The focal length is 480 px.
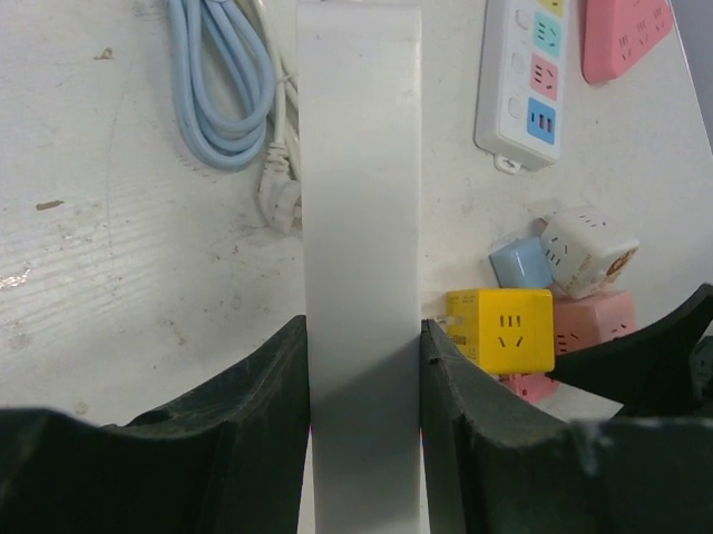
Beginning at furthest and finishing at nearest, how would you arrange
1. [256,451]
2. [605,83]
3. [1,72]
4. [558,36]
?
[605,83], [558,36], [1,72], [256,451]

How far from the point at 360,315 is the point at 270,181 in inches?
7.75

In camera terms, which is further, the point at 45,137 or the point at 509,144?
the point at 509,144

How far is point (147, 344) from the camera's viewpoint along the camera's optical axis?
0.281 metres

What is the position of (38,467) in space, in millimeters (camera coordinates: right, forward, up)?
(-24, 38, -15)

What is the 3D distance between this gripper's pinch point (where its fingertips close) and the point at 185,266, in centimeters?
18.1

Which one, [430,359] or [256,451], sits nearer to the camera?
[256,451]

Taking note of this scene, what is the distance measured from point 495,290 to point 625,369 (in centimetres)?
10.4

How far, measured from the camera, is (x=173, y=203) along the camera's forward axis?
0.294 metres

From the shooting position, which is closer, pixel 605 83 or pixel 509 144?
pixel 509 144

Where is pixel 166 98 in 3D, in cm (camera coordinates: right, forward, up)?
(-11.4, 29.8, 10.2)

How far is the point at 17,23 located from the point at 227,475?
30.1 cm

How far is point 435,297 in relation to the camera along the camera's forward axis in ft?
1.238

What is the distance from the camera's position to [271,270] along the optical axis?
0.319 m

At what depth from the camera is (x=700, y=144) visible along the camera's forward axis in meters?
0.595

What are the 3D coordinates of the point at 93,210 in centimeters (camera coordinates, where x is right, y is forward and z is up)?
(-14.6, 27.5, 3.1)

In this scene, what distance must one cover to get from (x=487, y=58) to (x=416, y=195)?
0.348m

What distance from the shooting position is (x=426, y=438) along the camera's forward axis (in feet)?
0.376

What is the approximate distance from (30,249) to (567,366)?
0.341 metres

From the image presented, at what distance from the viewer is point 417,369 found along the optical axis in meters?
0.129

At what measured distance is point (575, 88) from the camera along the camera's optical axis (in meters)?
0.482

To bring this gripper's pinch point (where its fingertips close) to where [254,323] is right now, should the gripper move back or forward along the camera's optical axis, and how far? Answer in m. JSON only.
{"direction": "forward", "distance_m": 0.161}

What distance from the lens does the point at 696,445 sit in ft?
0.101

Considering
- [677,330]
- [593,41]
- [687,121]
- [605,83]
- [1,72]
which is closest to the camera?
[1,72]

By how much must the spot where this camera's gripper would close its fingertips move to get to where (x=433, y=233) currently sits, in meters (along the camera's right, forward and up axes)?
(0.059, 0.234, 0.046)

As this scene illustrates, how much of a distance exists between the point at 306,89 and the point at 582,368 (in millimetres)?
300

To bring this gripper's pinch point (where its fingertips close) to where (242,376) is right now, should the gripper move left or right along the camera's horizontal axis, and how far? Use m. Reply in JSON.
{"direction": "left", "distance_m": 0.026}
